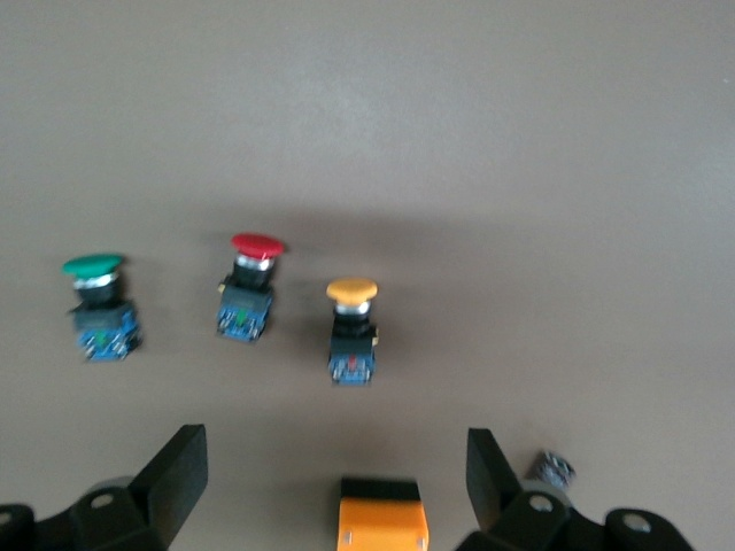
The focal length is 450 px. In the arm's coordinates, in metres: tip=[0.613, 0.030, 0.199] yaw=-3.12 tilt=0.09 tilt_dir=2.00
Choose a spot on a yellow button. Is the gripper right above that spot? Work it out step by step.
Yellow button: pixel (350, 292)
Where the gripper would land: (345, 309)
Error right in the image ≈ 0.005 m
Error up in the image ≈ 0.014 m
Image right, in the arm's axes = (cos(yaw), sin(yaw)) = (cos(-3.12), sin(-3.12)) = (-1.000, -0.022)
Image up, in the arm's axes = (-sin(yaw), cos(yaw)) = (0.022, -1.000)
Move = error right × image right + error up × image up = 0.005 × (-1.000, -0.022) + 0.014 × (0.022, -1.000) = (-0.005, -0.014) m
Target = tip + move = (0.613, 0.030) + (-0.005, -0.014) = (0.608, 0.016) m
Distance to move = √((-0.005)² + (-0.014)²) = 0.015 m
Lined up (within 0.02 m)? 0.015 < 0.02, so yes
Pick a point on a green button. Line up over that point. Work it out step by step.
Green button: pixel (90, 266)
Where the gripper would land: (345, 309)
Error right in the image ≈ -0.184 m
Error up in the image ≈ 0.037 m
Image right, in the arm's axes = (cos(yaw), sin(yaw)) = (cos(-3.12), sin(-3.12)) = (-1.000, -0.022)
Image up, in the arm's axes = (-sin(yaw), cos(yaw)) = (0.022, -1.000)
Move = error right × image right + error up × image up = -0.184 × (-1.000, -0.022) + 0.037 × (0.022, -1.000) = (0.185, -0.033) m
Target = tip + move = (0.613, 0.030) + (0.185, -0.033) = (0.798, -0.003) m
Distance to move = √(0.185² + (-0.033)²) = 0.188 m
Lined up already (within 0.02 m)? 0.188 ≥ 0.02, so no
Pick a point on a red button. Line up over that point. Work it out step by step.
Red button: pixel (261, 247)
Where the gripper would land: (345, 309)
Error right in the image ≈ -0.059 m
Error up in the image ≈ 0.049 m
Image right, in the arm's axes = (cos(yaw), sin(yaw)) = (cos(-3.12), sin(-3.12)) = (-1.000, -0.022)
Image up, in the arm's axes = (-sin(yaw), cos(yaw)) = (0.022, -1.000)
Move = error right × image right + error up × image up = -0.059 × (-1.000, -0.022) + 0.049 × (0.022, -1.000) = (0.060, -0.048) m
Target = tip + move = (0.613, 0.030) + (0.060, -0.048) = (0.673, -0.018) m
Distance to move = √(0.060² + (-0.048)²) = 0.077 m
Lined up already (within 0.02 m)? 0.077 ≥ 0.02, so no
